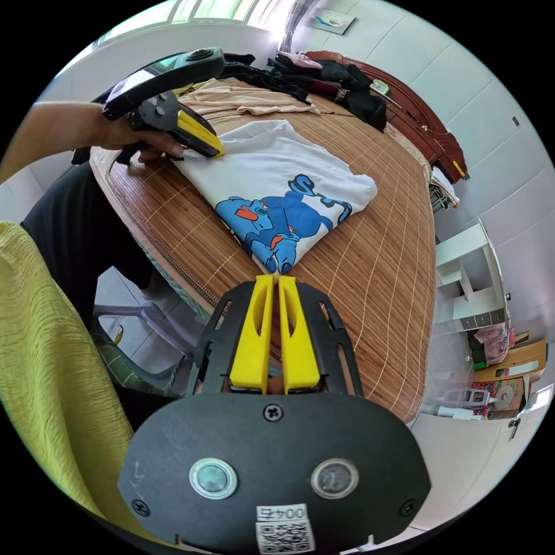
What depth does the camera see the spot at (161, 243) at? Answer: About 0.252 m.
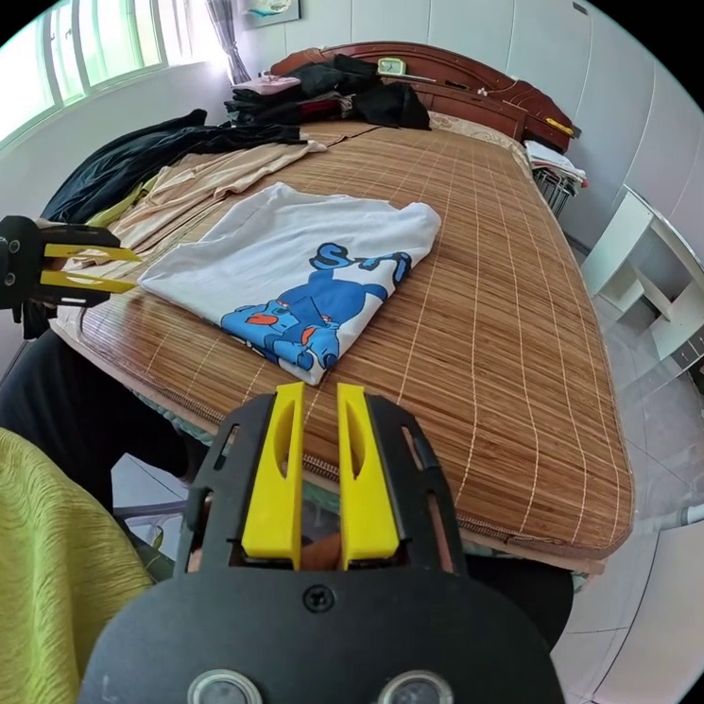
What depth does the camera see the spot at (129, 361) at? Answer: About 0.336 m.
